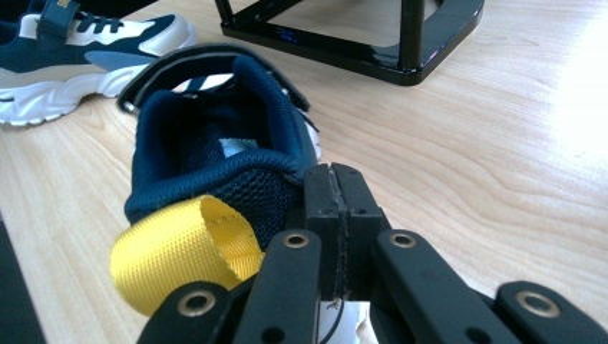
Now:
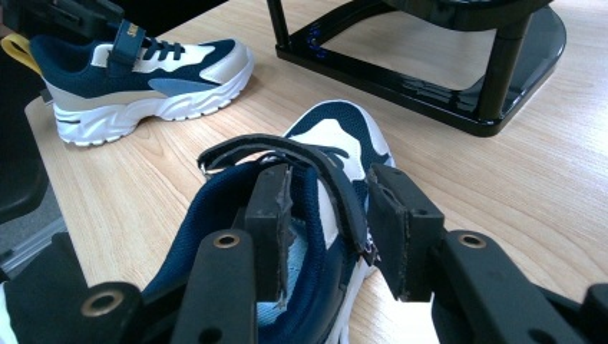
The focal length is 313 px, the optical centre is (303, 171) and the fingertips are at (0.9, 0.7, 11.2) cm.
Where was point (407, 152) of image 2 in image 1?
[338, 104]
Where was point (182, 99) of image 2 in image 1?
[123, 73]
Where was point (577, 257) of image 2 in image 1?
[481, 175]
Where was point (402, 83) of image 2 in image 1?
[334, 45]
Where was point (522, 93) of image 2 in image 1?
[443, 46]
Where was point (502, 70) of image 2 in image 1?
[413, 15]
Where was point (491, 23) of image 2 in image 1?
out of view
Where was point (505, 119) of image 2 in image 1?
[427, 68]
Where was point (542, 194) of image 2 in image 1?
[456, 128]
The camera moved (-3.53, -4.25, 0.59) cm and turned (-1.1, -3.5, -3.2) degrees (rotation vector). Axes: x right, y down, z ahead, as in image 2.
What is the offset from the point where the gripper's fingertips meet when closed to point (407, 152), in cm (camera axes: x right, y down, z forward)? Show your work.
Same point in image 1: (338, 104)
Lens distortion: small
With the camera's turn undone = (338, 104) rotated by (1.1, 3.5, 3.2) degrees = (362, 100)
Shift in y = 100 − 152 = -52 px
Pixels from centre = 100 − 171 = -71 px
Depth = (focal length × move down − pixels from centre × move ahead) ÷ shift = (313 × (-4.25) − (-71) × 0.59) ÷ (-52) = (-1330.25 − (-41.89)) ÷ (-52) = -1288.36 ÷ (-52) = 24.8 cm
Right of the camera = (x − centre x) × depth ÷ focal length = (407 − 303) × 24.8 ÷ 313 = 8.2 cm
Down from the camera = (y − centre y) × depth ÷ focal length = (152 − 171) × 24.8 ÷ 313 = -1.5 cm
Offset = (right, down, depth) − fingertips = (8.2, -1.5, 24.8) − (0.9, 0.7, 11.2) = (7.3, -2.2, 13.6) cm
Between the fingers? no
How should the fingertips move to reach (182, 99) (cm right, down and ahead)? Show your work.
Same point in image 1: (123, 73)
Lens distortion: small
With the camera's turn undone = (123, 73) rotated by (1.1, 3.5, 3.2) degrees = (152, 60)
Shift in y = 60 − 99 = -39 px
Pixels from centre = 60 − 171 = -111 px
Depth = (focal length × move down − pixels from centre × move ahead) ÷ shift = (313 × (-4.25) − (-111) × 0.59) ÷ (-39) = (-1330.25 − (-65.49)) ÷ (-39) = -1264.76 ÷ (-39) = 32.4 cm
Right of the camera = (x − centre x) × depth ÷ focal length = (182 − 303) × 32.4 ÷ 313 = -12.5 cm
Down from the camera = (y − centre y) × depth ÷ focal length = (99 − 171) × 32.4 ÷ 313 = -7.5 cm
Offset = (right, down, depth) − fingertips = (-12.5, -7.5, 32.4) − (0.9, 0.7, 11.2) = (-13.4, -8.2, 21.2) cm
Between the fingers? no
